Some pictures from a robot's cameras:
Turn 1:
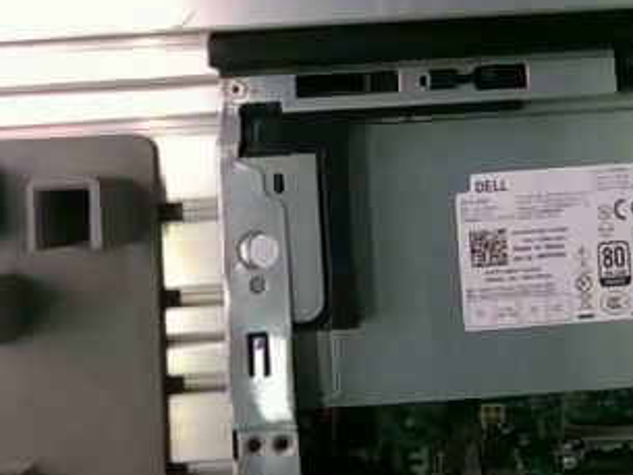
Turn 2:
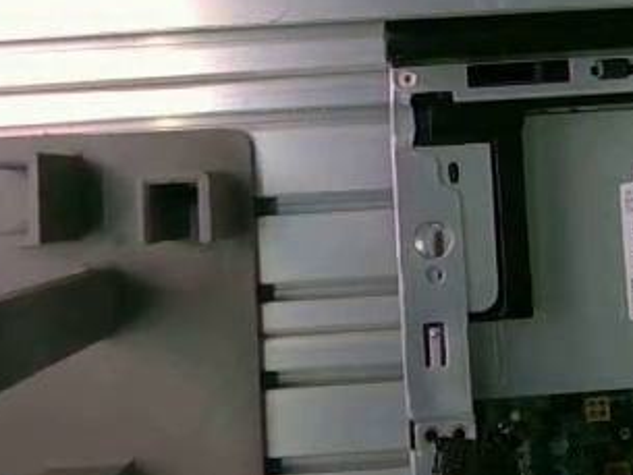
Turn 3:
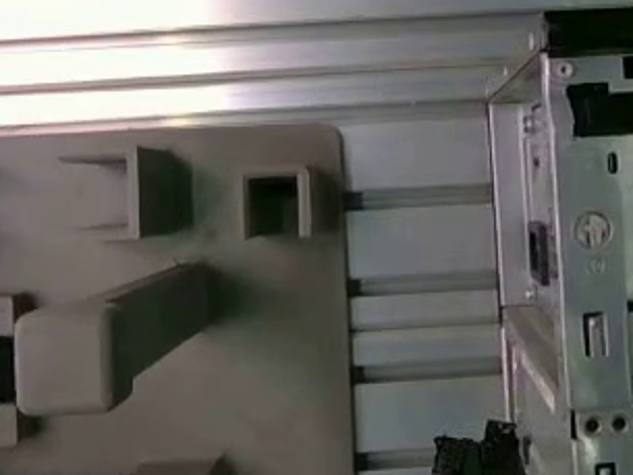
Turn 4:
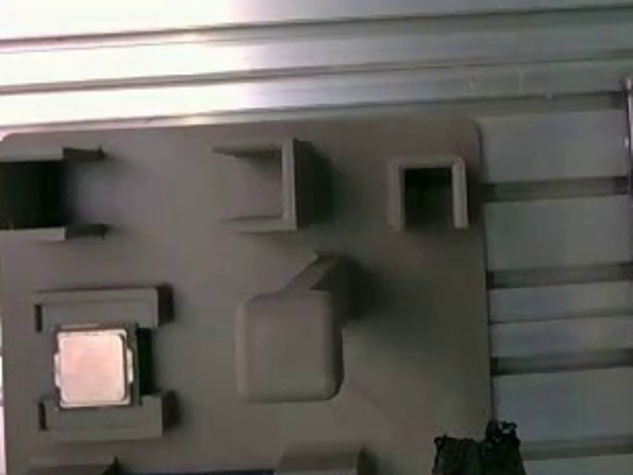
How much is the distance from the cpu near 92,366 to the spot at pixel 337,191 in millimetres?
130
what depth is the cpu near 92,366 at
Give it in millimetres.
379
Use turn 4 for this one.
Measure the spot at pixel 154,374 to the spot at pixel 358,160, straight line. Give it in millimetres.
133
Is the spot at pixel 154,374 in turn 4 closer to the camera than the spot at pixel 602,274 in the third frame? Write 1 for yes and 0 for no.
0
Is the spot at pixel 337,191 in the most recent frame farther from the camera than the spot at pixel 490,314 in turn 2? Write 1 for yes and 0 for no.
1
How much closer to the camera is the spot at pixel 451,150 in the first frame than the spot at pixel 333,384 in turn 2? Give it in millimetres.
169
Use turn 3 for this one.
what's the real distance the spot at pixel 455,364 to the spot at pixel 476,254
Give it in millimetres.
51
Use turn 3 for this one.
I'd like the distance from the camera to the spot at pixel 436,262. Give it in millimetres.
379
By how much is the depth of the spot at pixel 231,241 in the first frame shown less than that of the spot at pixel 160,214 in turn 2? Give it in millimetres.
142
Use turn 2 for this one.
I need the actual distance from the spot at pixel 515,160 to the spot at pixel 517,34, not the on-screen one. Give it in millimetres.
33
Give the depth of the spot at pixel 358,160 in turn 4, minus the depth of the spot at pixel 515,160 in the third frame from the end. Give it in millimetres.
168
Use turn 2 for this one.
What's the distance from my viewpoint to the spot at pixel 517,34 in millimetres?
204
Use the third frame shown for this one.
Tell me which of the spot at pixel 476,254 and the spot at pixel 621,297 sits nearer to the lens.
spot at pixel 621,297
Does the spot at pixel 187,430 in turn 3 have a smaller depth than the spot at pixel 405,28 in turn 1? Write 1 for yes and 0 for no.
0
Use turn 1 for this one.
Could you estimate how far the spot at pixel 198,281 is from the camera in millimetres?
394
